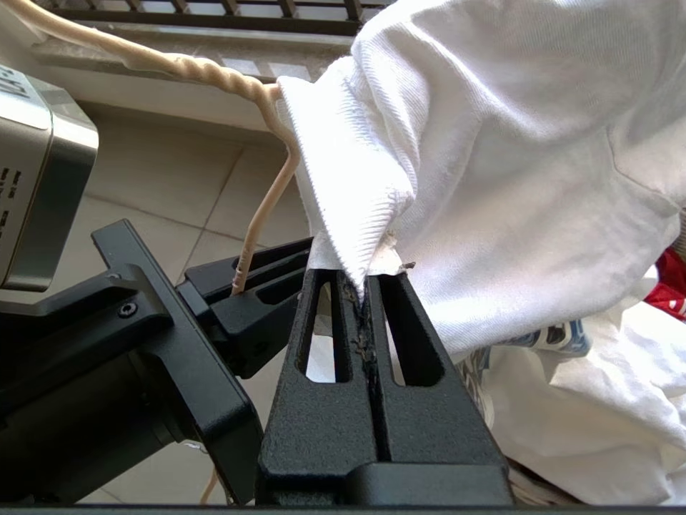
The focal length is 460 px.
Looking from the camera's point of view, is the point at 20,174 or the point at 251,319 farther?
the point at 251,319

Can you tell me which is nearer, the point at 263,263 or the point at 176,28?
the point at 263,263

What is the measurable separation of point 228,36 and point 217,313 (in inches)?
36.95

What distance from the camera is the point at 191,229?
3.736ft

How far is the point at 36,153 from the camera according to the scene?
0.088 metres

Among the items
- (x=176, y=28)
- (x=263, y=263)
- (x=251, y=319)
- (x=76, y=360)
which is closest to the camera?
(x=76, y=360)

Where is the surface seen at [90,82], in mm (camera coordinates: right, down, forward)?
(-699, -484, 1234)

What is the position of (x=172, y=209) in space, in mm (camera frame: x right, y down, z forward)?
(-444, -126, 1181)

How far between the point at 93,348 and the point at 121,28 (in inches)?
47.18

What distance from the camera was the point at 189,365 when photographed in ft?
0.408

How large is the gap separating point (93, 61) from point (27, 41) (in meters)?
0.273

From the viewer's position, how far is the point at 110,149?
133.4cm

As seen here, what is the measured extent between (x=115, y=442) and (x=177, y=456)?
36.19 inches

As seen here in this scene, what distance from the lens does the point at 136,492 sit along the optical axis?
3.040 feet

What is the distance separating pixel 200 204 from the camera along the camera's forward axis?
1.161 meters

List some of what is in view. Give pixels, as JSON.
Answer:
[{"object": "garment", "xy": [532, 143]}]

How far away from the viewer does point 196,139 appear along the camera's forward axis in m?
1.248

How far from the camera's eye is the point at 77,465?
0.126 m
